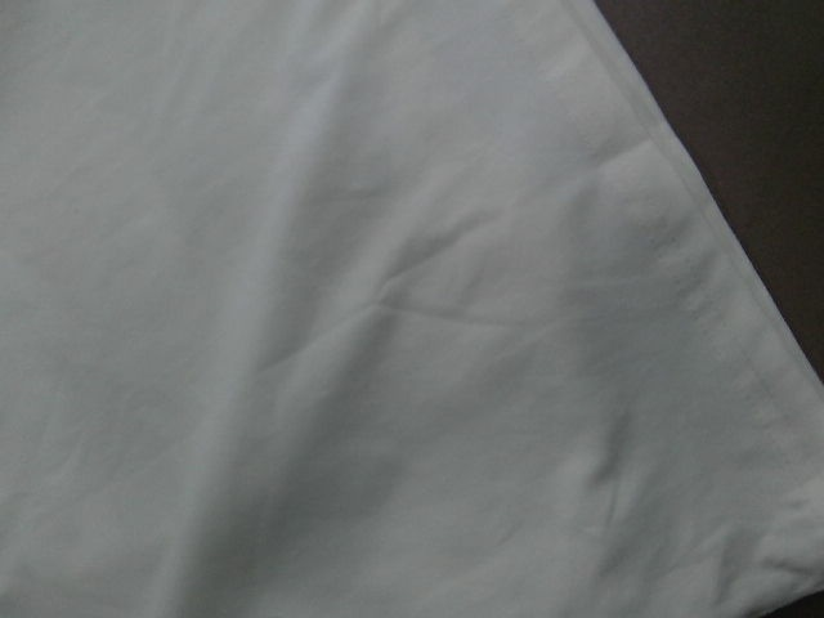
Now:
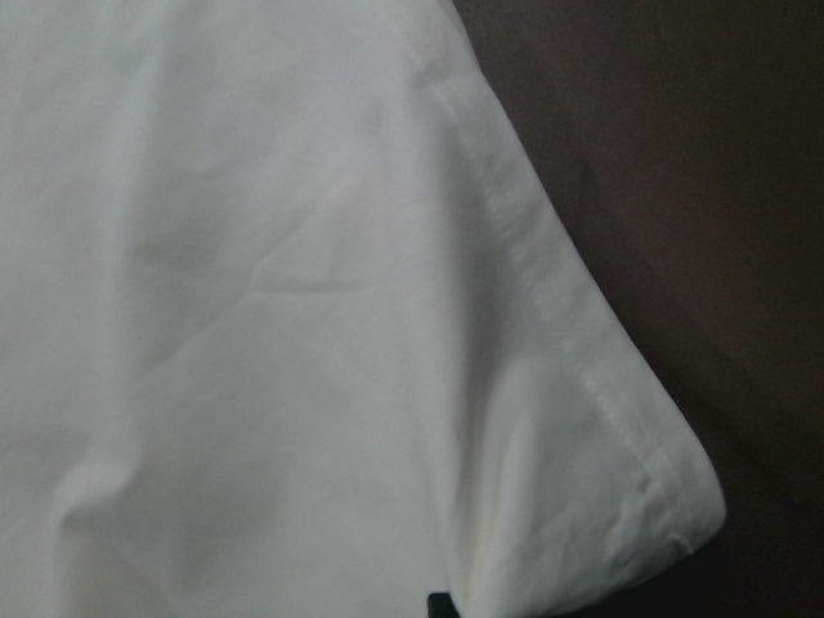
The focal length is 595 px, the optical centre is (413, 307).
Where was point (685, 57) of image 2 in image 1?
out of view
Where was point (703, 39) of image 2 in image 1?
out of view
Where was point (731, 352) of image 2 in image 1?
out of view
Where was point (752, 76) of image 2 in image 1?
out of view
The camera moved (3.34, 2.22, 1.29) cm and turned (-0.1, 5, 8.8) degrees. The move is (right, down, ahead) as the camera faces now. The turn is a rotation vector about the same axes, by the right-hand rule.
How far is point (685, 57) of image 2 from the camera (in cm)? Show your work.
In image 1: out of view, so can't triangulate
Estimated depth ≈ 18.7 cm
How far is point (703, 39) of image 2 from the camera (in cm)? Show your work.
In image 1: out of view, so can't triangulate
Estimated depth ≈ 18.7 cm
